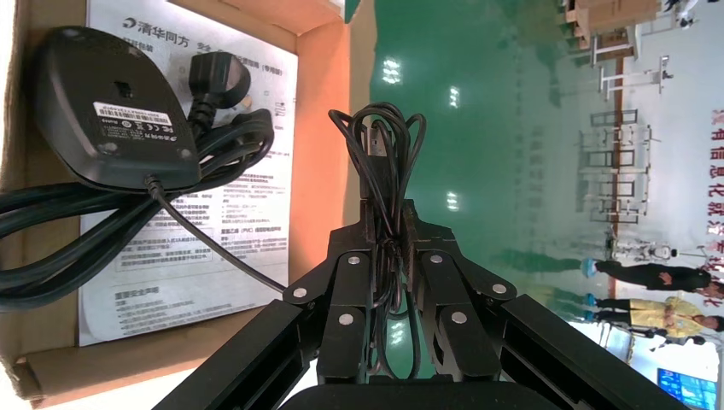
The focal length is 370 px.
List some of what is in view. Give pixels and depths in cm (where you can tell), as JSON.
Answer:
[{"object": "mouse", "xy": [111, 102], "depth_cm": 17.4}, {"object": "coiled cable", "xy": [376, 146]}]

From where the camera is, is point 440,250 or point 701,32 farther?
point 701,32

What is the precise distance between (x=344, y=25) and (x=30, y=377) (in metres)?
0.30

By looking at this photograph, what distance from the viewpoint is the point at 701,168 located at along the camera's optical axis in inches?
145.20

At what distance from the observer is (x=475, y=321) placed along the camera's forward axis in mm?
87

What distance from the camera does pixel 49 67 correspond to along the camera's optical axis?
0.16 m

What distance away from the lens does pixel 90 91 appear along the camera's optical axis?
0.554 feet

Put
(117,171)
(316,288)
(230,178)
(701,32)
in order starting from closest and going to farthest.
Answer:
1. (316,288)
2. (117,171)
3. (230,178)
4. (701,32)

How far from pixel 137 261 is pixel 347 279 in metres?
0.18

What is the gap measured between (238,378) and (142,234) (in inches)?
7.65

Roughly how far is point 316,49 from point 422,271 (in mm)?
253

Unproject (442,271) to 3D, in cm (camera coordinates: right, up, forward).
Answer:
(2.3, -1.8, 10.8)

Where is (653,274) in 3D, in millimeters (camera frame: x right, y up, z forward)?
(3055, -692, 3897)

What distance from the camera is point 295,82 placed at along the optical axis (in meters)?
0.32

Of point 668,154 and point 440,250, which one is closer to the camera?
point 440,250

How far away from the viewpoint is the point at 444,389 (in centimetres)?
6.5

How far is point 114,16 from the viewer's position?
21.2cm

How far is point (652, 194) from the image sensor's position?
3928 millimetres
